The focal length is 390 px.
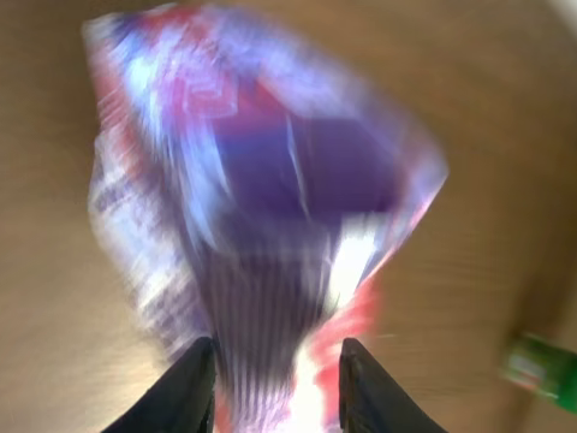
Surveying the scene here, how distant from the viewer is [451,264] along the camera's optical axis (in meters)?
0.398

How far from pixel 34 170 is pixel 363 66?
21.0 cm

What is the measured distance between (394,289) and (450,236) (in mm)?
86

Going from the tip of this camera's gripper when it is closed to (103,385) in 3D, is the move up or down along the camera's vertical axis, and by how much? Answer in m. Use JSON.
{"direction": "down", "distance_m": 0.057}

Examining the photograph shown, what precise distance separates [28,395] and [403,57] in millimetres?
314

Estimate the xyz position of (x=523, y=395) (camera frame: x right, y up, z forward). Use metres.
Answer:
(0.361, -0.274, 0.608)

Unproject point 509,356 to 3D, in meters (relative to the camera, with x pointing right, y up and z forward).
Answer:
(0.299, -0.190, 0.537)

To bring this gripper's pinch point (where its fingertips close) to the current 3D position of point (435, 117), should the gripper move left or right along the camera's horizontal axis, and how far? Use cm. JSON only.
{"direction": "right", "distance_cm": 12.7}

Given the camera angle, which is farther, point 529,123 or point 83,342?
point 529,123

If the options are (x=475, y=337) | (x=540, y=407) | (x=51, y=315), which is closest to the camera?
(x=51, y=315)

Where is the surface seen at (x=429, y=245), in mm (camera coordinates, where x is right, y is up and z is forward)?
(131, -27, 367)

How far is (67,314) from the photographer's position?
0.188m

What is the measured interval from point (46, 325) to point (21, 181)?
0.232ft

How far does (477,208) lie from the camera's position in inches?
15.98

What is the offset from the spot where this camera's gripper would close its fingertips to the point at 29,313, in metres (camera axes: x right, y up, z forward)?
(-0.118, -0.011, 0.083)

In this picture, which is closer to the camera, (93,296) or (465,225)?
(93,296)

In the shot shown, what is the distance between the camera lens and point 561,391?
0.482m

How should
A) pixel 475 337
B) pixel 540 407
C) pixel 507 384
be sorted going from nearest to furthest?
pixel 475 337
pixel 507 384
pixel 540 407

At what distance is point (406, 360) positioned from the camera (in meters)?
0.387

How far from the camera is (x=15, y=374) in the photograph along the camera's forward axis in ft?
0.590

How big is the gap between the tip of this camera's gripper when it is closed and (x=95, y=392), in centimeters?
16.1

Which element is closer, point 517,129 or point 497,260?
point 517,129

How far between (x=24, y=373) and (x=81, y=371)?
0.084 feet

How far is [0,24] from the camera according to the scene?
0.149 metres

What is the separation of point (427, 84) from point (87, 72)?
252 mm

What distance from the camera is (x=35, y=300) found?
17.8 cm

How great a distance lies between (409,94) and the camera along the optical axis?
1.001 feet
